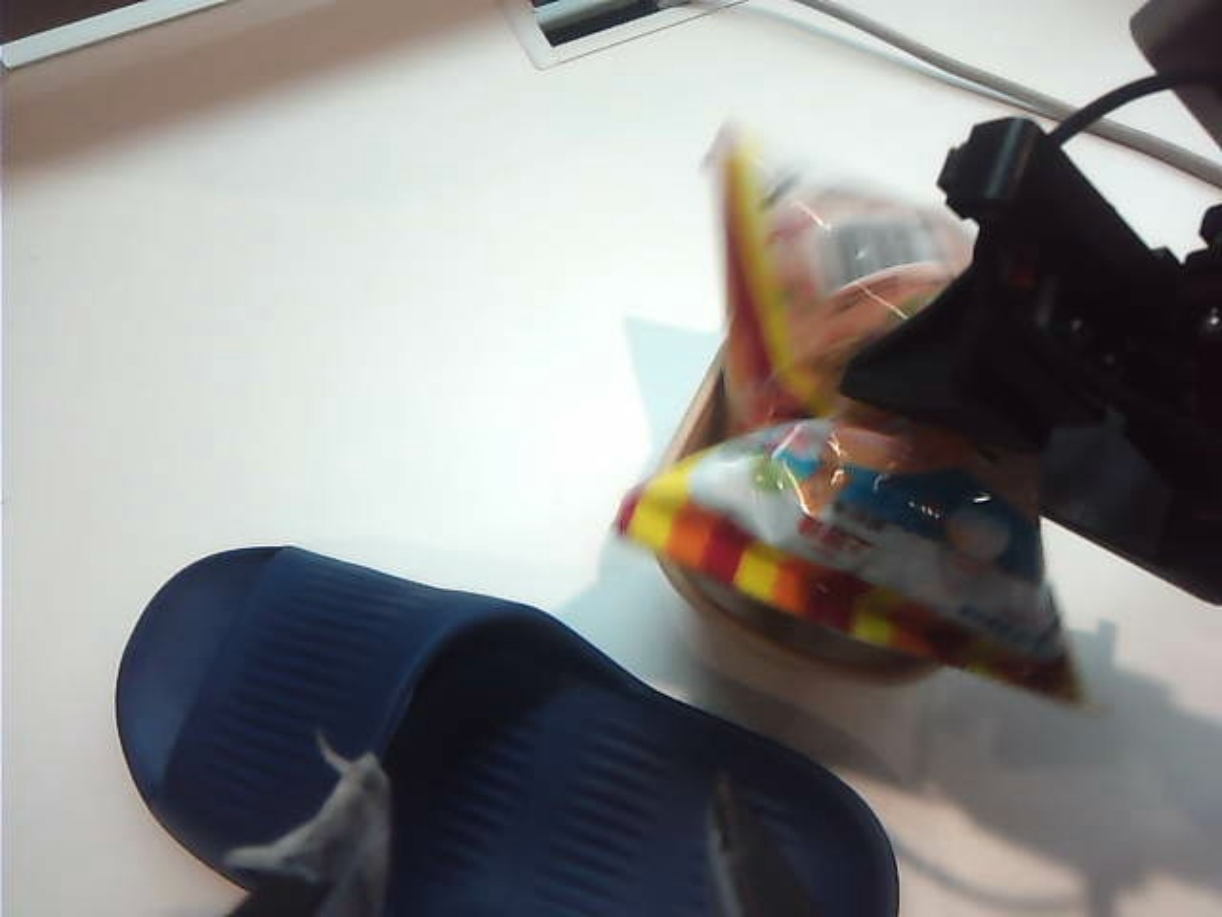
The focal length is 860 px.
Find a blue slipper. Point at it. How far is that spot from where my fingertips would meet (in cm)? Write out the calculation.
Where the fingertips would meet: pixel (542, 808), depth ≈ 9.5 cm
Blue slipper: pixel (480, 747), depth ≈ 29.5 cm
Forward = object depth - fingertip depth = 29.5 - 9.5 = 20.0 cm
Right of the fingertips ≈ -4.1 cm
Down from the fingertips ≈ 6.0 cm
Straight-line distance = √(forward² + right² + down²) = √(20.0² + (-4.1)² + 6.0²) = 21.3 cm
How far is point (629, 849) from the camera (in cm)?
27.6
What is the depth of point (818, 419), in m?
0.252
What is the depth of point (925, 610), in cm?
24.8
